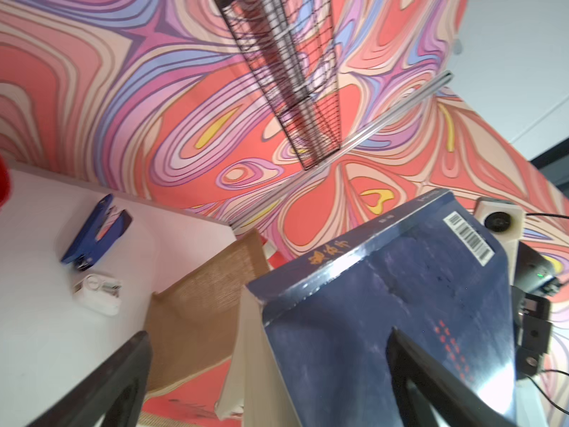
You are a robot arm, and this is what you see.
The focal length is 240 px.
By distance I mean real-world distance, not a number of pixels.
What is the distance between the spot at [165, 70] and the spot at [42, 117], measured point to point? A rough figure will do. 20 cm.
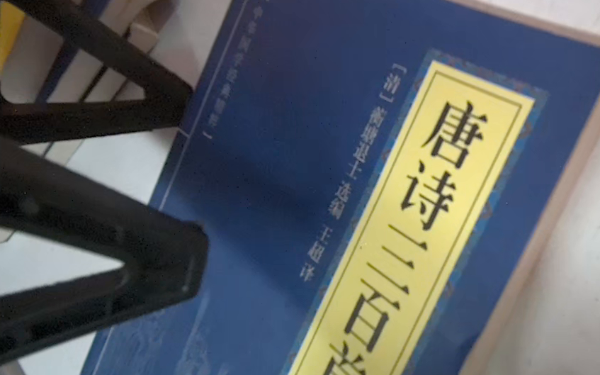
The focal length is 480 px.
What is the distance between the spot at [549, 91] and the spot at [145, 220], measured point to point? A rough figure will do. 10 cm.
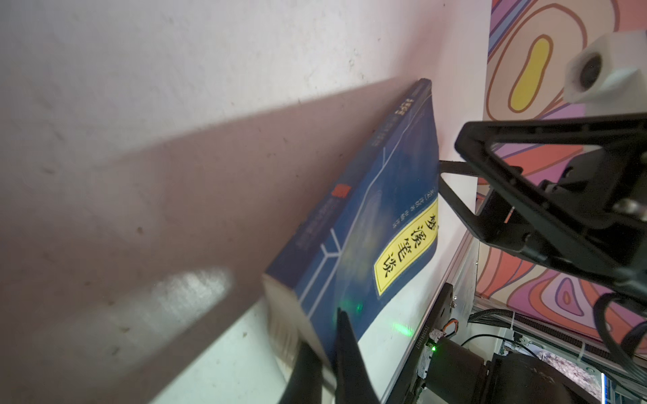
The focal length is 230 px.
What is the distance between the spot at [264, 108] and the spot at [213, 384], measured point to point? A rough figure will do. 11 cm.
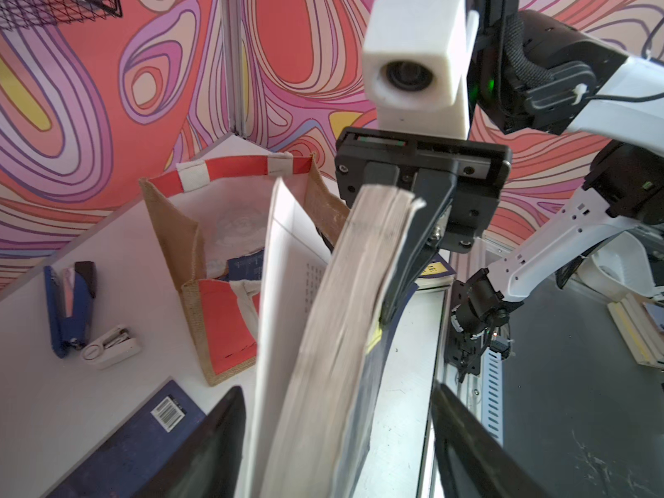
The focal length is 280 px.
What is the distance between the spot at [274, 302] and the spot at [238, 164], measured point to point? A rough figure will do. 38 cm.
